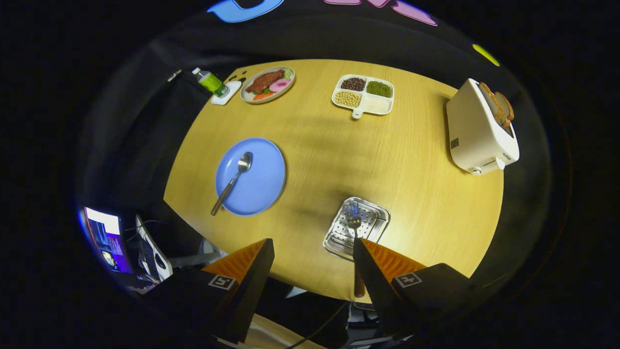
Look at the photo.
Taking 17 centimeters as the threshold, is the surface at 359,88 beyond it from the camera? yes
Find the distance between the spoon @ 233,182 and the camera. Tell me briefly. The camera is 36.8 centimeters from the spoon @ 233,182.
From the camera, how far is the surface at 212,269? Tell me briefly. Estimated at 7.4 centimeters.
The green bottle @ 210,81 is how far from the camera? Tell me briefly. Estimated at 42.4 centimeters.
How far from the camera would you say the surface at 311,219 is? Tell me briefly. Looks like 31.3 centimeters.
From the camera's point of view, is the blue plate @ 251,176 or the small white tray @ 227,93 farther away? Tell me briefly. Looks like the small white tray.
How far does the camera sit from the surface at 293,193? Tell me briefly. Close to 33.8 centimeters.
